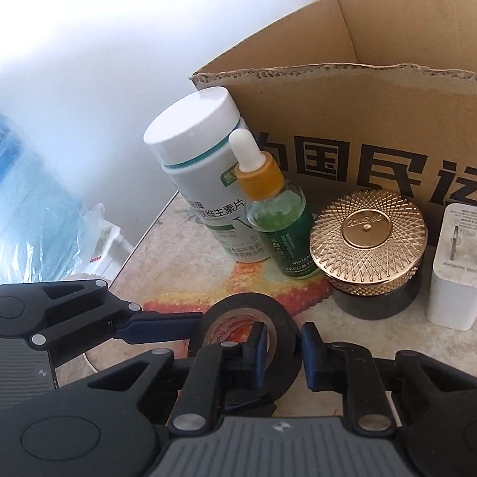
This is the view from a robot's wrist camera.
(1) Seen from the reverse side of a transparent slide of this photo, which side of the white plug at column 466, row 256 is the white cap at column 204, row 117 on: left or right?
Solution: right
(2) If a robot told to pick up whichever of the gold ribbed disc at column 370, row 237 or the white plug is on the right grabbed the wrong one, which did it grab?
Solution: the gold ribbed disc
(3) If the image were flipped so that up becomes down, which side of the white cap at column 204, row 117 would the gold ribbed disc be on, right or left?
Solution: right
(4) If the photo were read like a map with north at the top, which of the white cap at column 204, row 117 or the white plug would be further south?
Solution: the white plug
